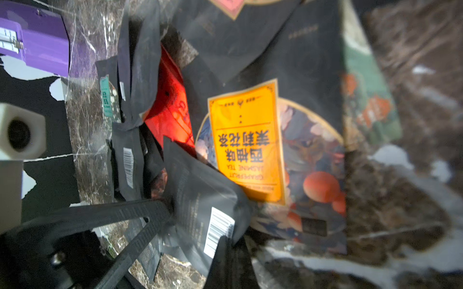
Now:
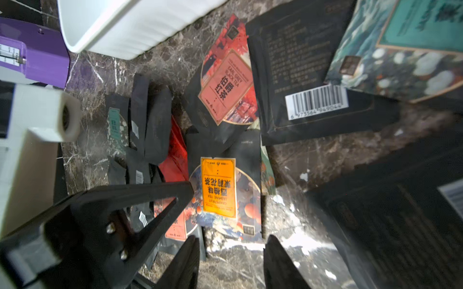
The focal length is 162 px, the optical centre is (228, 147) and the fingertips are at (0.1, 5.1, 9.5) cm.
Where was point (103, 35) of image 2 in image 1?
out of view
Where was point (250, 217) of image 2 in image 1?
[317, 202]
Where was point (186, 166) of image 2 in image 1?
[190, 121]
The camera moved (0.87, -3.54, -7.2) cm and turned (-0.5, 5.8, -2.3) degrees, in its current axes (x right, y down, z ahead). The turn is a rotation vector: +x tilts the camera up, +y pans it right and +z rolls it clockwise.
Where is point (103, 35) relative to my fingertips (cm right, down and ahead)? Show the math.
Match in image 1: out of view, so can't triangulate
Estimated depth ≈ 15.1 cm
Right of the camera ≈ -11.7 cm
Down from the camera ≈ -9.8 cm
From the fingertips = (right, down, depth) - fingertips = (-11.7, -9.8, 15.1) - (0.1, 5.1, 9.5) = (-11.8, -14.9, 5.6) cm
If I closed now, would that point be between the fingertips? no
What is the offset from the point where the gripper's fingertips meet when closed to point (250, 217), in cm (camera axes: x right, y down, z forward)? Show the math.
Match in image 1: (317, 202)
Lens distortion: small
With the camera's turn undone = (317, 202) rotated by (0.5, -5.8, 2.3) degrees = (294, 201)
Parallax in x = 294 - 250 = 44 px
Pixels from centre = 294 - 228 = 66 px
Depth = (focal length × move right - pixels from centre × move ahead) / parallax = (162 × 0.87 - 66 × (-7.2)) / 44 = (140.94 - (-475.2)) / 44 = 616.14 / 44 = 14.0 cm
Right of the camera ≈ 1.9 cm
Down from the camera ≈ 5.6 cm
From the fingertips = (right, down, depth) - fingertips = (1.9, 5.6, 14.0) - (0.1, 5.1, 9.5) = (1.8, 0.5, 4.5) cm
If I closed now, would that point be between the fingertips? no
